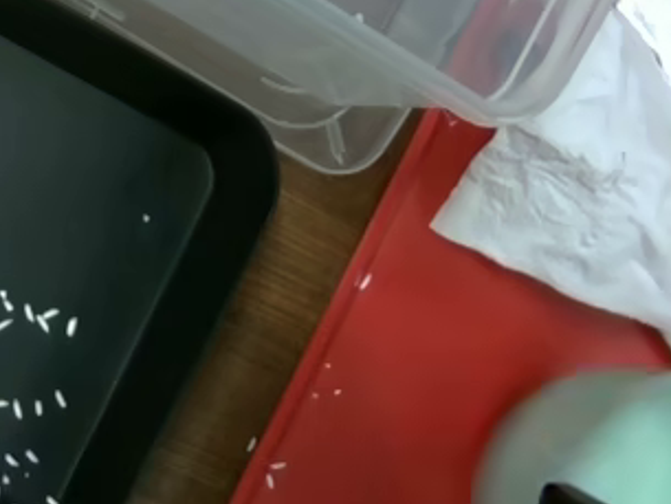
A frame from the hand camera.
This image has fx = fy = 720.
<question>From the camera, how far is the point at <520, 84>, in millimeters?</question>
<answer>Maybe 192 mm.</answer>
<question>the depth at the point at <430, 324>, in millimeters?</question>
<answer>Maybe 308 mm.</answer>
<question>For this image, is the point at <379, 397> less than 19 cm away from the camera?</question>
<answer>no</answer>
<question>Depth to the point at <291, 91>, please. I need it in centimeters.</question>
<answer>It's roughly 27.2 cm from the lens.</answer>
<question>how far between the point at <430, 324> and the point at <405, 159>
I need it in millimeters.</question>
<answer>My estimate is 70 mm.</answer>
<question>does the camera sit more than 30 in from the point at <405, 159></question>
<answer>no</answer>
